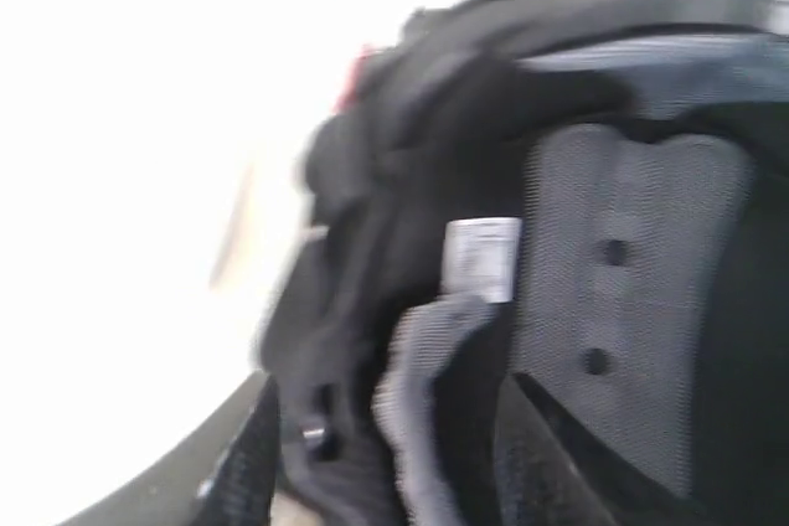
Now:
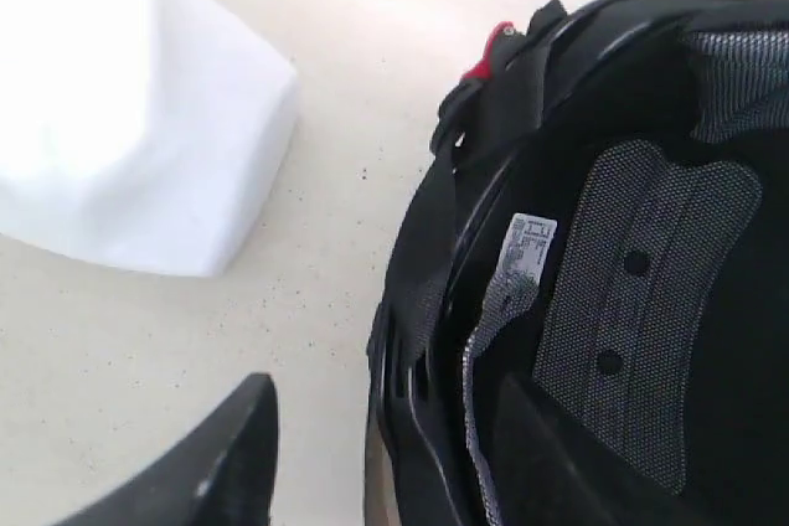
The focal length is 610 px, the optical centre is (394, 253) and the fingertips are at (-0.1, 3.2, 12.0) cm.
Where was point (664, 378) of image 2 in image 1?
[663, 373]
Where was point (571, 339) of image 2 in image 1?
[545, 340]
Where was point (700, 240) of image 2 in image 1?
[682, 221]
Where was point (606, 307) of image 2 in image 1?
[581, 302]
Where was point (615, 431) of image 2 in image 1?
[605, 434]
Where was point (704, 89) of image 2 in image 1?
[611, 80]
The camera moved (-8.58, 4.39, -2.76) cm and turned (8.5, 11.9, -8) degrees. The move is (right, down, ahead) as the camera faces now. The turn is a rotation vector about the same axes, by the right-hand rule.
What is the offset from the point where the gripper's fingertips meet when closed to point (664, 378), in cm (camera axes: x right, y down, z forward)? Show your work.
In image 1: (663, 373)
Lens distortion: small
Without the rotation = (663, 373) rotated by (-8.5, -11.9, 8) degrees = (506, 487)
Disparity in x = 506 - 664 = -158 px
Pixels from centre = 506 - 394 = 112 px
Depth = (focal length * move right - pixels from centre * move ahead) / disparity = (610 * (-8.58) - 112 * (-2.76)) / (-158) = (-5233.8 - (-309.12)) / (-158) = -4924.68 / (-158) = 31.2 cm
Right of the camera ≈ 13.6 cm
Down from the camera ≈ 6.3 cm
Offset = (right, down, depth) - fingertips = (13.6, 6.3, 31.2) - (-0.1, 3.2, 12.0) = (13.7, 3.1, 19.2) cm
Between the fingers? no
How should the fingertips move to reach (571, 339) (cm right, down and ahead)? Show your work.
In image 1: (545, 340)
Lens distortion: small
Without the rotation = (545, 340) rotated by (-8.5, -11.9, 8) degrees = (399, 443)
Disparity in x = 399 - 571 = -172 px
Pixels from centre = 399 - 394 = 5 px
Depth = (focal length * move right - pixels from centre * move ahead) / disparity = (610 * (-8.58) - 5 * (-2.76)) / (-172) = (-5233.8 - (-13.8)) / (-172) = -5220 / (-172) = 30.3 cm
Right of the camera = (x - centre x) * depth / focal length = (571 - 394) * 30.3 / 610 = 8.8 cm
Down from the camera = (y - centre y) * depth / focal length = (339 - 253) * 30.3 / 610 = 4.3 cm
Offset = (right, down, depth) - fingertips = (8.8, 4.3, 30.3) - (-0.1, 3.2, 12.0) = (8.9, 1.1, 18.3) cm
Between the fingers? no
